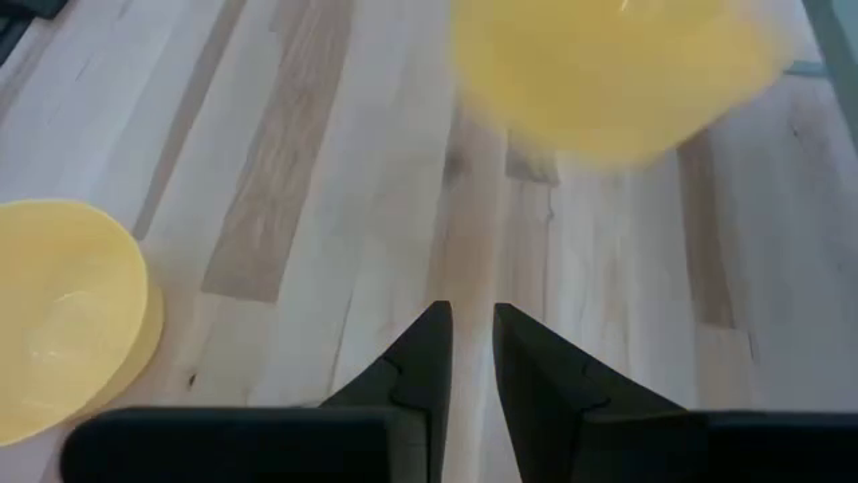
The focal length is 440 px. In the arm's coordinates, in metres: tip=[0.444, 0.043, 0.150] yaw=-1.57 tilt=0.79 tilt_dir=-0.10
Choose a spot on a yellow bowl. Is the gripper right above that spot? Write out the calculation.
Yellow bowl: pixel (82, 301)
Spot straight below the gripper: (426, 389)
Gap right in the picture ≈ -0.203 m
Gap up in the picture ≈ 0.046 m
Picture right, in the arm's axes = (cos(yaw), sin(yaw)) = (cos(-1.57), sin(-1.57)) = (0.001, -1.000)
Picture up, in the arm's axes = (-sin(yaw), cos(yaw)) = (1.000, 0.001)
Move = gap right * picture right + gap up * picture up = -0.203 * (0.001, -1.000) + 0.046 * (1.000, 0.001) = (0.046, 0.203) m
New position = tip + move = (0.444, 0.043) + (0.046, 0.203) = (0.490, 0.246) m
Length of the move = sqrt(0.046^2 + 0.203^2) = 0.208 m
Lined up (within 0.02 m)? 0.208 >= 0.02, so no
